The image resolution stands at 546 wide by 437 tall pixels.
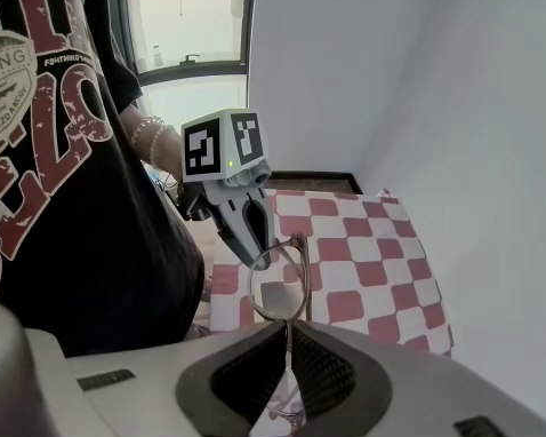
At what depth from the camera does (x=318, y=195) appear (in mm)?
511

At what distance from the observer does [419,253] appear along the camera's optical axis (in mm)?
411

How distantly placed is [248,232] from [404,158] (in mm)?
1298

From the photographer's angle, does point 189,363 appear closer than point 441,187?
Yes

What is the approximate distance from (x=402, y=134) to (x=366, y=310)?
49.71 inches

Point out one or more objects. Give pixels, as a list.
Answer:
- wire-rimmed glasses (278, 283)

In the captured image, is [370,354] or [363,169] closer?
[370,354]

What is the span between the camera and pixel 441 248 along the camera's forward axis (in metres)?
0.73

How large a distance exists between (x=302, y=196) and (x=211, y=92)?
1316 mm

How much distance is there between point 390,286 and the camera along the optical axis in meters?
0.35

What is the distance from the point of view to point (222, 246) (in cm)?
39.1

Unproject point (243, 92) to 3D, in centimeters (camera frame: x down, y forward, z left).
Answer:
(-101.8, 124.2, 24.8)

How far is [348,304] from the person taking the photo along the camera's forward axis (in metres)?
0.32

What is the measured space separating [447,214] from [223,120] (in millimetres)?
1156

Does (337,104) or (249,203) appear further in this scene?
(337,104)

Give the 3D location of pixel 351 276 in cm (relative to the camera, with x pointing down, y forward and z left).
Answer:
(13.5, 36.5, -18.3)

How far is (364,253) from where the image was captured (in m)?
0.40

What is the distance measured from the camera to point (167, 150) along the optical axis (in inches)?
8.22
